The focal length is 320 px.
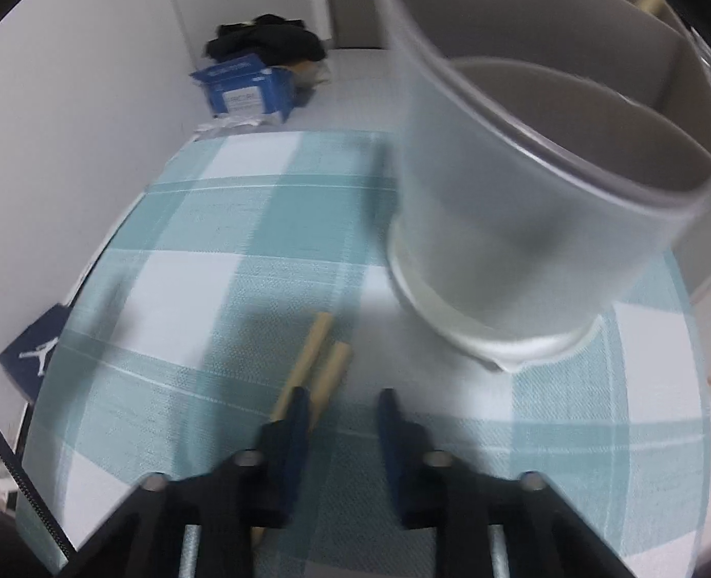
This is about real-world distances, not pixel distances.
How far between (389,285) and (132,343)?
0.14 m

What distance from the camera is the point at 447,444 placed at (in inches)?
4.31

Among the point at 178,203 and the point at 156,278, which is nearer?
the point at 156,278

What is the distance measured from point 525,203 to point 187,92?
1.26 meters

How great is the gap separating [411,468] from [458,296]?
0.185ft

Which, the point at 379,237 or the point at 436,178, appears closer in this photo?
the point at 436,178

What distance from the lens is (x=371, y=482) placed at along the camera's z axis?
4.08 inches

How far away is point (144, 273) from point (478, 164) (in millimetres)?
194

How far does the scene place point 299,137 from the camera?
0.23 metres

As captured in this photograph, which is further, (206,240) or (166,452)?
(206,240)

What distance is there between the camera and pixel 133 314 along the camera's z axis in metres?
0.15

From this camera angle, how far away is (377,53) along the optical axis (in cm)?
173.6

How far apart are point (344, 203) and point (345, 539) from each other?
171mm

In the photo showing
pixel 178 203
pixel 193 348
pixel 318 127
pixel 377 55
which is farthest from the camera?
pixel 377 55

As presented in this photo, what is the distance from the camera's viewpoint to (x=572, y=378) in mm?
118

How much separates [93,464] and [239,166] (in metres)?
0.22

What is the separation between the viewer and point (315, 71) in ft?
3.96

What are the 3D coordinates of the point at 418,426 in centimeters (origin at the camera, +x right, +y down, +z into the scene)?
(2.0, 4.3, 9.1)

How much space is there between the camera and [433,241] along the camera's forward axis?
0.09 metres

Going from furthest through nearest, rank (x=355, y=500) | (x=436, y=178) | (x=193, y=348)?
(x=193, y=348) → (x=355, y=500) → (x=436, y=178)

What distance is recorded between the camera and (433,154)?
64 millimetres

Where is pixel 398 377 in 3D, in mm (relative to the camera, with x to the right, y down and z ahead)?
(18, 36, 126)

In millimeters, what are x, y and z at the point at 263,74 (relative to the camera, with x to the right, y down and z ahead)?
(-317, -778, 911)
